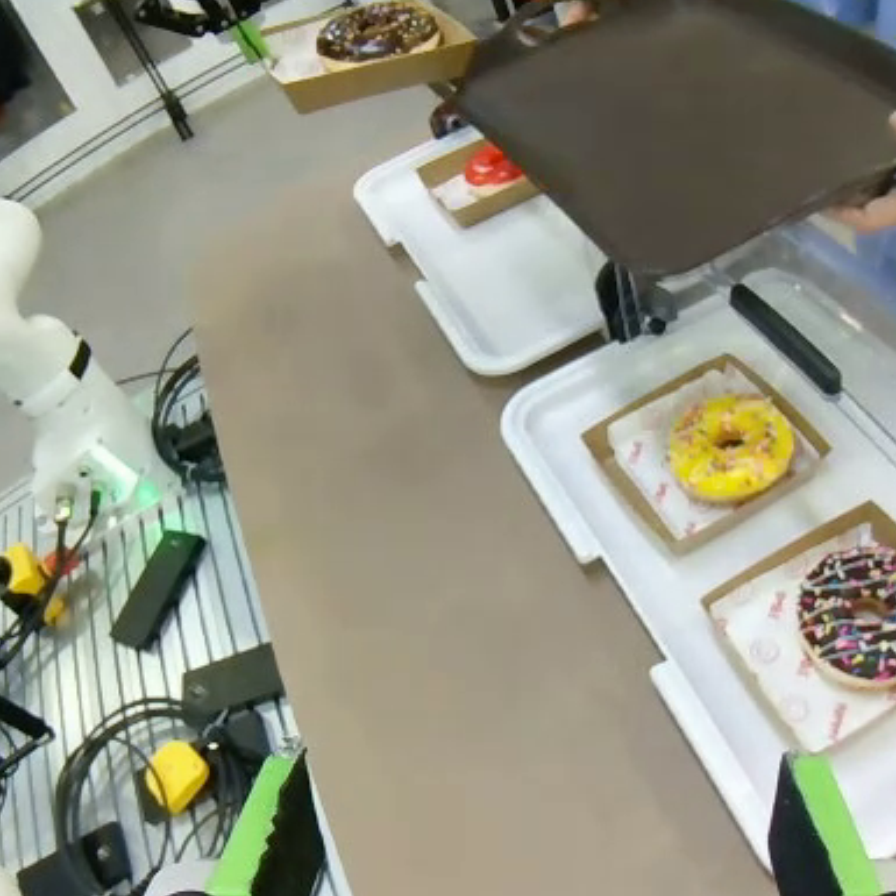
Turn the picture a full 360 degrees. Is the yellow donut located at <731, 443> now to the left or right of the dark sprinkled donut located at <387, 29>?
right
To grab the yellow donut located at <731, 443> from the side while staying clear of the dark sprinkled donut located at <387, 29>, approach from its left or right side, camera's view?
right
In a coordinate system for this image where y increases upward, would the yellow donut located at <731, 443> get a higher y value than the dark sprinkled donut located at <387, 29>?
no
